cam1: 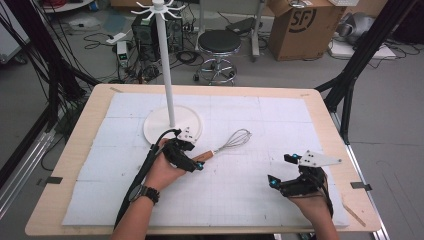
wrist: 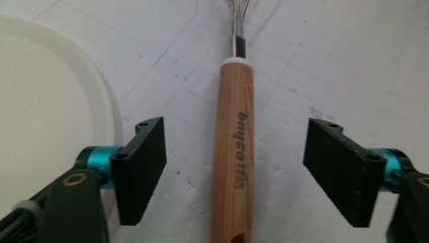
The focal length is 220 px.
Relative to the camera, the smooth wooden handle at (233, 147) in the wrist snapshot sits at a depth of 4.6 in.
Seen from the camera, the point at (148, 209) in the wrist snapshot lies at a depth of 4.7 in.
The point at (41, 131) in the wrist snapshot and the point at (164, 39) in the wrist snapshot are 4.1 in apart.
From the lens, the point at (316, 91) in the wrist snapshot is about 6.4 in away.
